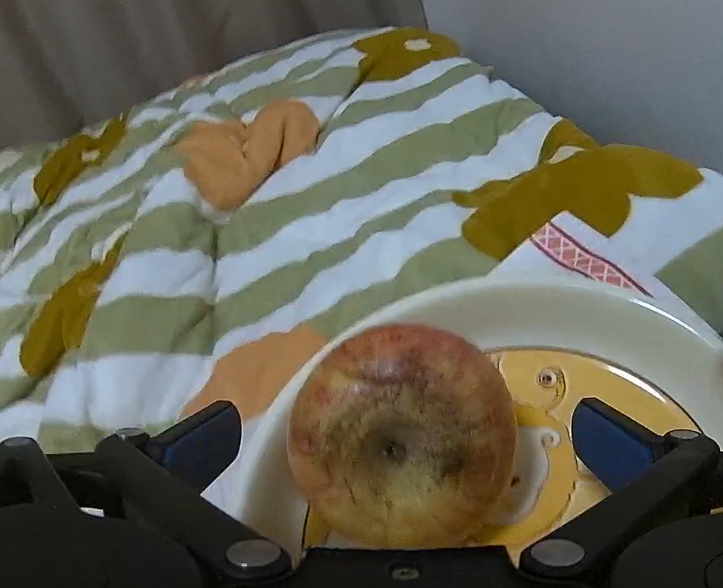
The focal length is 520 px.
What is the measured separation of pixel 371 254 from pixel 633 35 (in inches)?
20.24

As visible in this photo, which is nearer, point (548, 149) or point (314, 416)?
point (314, 416)

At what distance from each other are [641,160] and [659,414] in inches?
12.25

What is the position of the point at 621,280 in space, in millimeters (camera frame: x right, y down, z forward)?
(128, -7, 233)

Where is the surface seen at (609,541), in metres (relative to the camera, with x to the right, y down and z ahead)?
(0.034, 0.035, 0.061)

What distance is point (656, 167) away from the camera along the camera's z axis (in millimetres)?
391

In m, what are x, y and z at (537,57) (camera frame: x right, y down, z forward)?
(0.311, -0.430, 0.826)

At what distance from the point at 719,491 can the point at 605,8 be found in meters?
0.765

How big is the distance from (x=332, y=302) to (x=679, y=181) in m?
0.329

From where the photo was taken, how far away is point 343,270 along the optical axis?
1.627 ft

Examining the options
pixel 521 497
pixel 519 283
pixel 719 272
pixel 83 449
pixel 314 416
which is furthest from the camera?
pixel 83 449

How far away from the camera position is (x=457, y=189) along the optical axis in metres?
0.579

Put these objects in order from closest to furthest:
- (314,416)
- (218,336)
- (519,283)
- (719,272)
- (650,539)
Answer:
(650,539), (314,416), (519,283), (719,272), (218,336)

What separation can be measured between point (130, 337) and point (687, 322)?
0.474 m

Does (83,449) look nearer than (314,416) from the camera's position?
No

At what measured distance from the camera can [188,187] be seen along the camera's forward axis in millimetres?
636

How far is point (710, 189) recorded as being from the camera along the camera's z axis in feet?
1.211

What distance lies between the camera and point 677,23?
1.687 feet

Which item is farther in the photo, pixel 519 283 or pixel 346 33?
pixel 346 33

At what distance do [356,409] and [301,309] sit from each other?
36.1 centimetres

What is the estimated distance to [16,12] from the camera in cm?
83.8

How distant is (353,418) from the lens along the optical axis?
0.132 m

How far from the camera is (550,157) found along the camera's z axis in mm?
512
